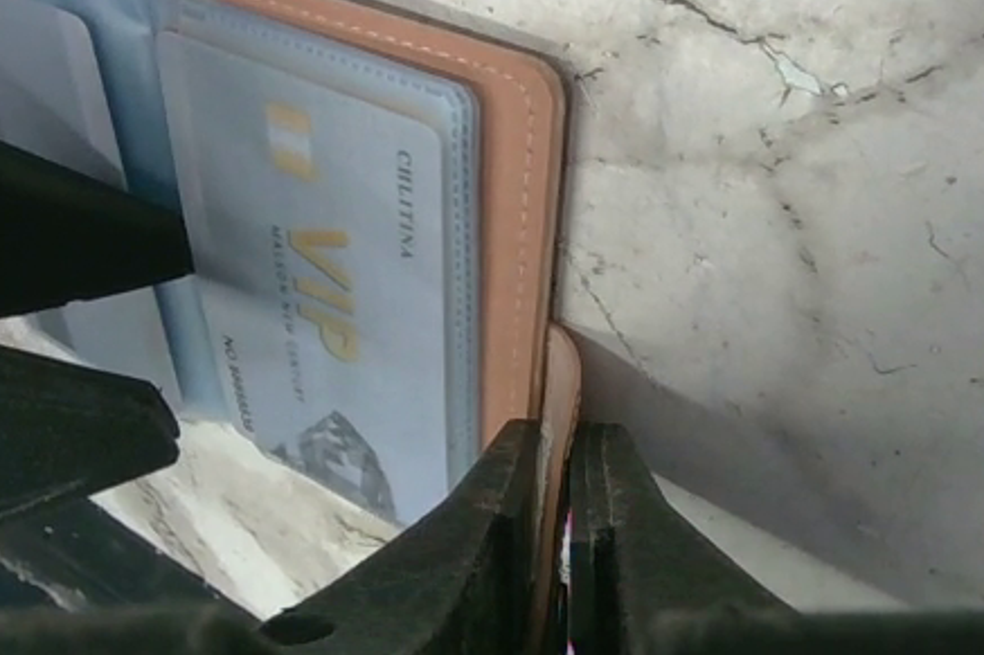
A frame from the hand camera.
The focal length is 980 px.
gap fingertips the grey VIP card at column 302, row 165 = 57 mm.
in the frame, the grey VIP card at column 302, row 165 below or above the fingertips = Above.
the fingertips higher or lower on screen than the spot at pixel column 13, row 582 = Higher.
